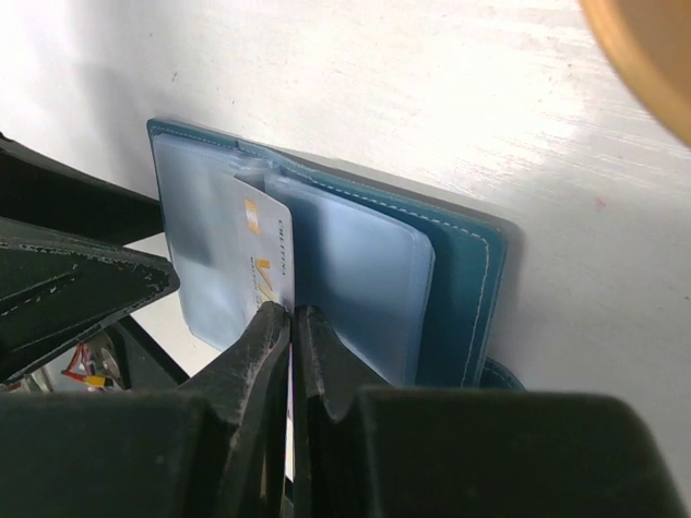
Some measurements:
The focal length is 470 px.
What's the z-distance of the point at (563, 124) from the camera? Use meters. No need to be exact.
0.10
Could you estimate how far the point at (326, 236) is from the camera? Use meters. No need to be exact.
0.13
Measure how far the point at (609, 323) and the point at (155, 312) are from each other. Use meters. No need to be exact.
0.26
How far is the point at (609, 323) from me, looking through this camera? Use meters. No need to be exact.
0.11
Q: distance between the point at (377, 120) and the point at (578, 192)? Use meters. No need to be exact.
0.05
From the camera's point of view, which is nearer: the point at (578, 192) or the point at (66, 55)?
point at (578, 192)
